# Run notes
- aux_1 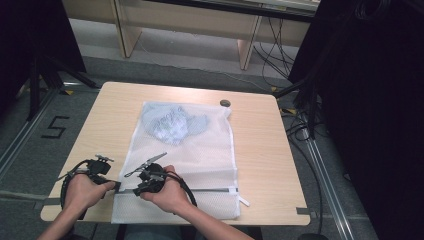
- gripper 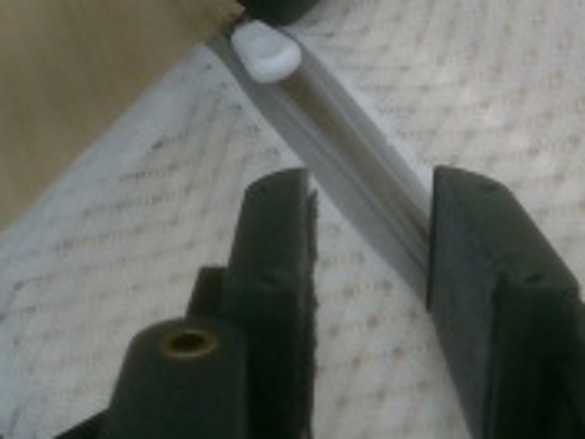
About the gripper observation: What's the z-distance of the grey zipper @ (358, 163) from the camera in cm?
Approximately 14 centimeters

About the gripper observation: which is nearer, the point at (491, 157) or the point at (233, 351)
The point at (233, 351)

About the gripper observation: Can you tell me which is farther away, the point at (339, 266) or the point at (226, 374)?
The point at (339, 266)

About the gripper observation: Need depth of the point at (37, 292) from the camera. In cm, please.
Approximately 15 centimeters

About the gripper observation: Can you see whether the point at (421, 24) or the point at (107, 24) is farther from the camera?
The point at (107, 24)

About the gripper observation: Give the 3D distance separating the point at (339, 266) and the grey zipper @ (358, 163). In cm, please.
Approximately 2 centimeters

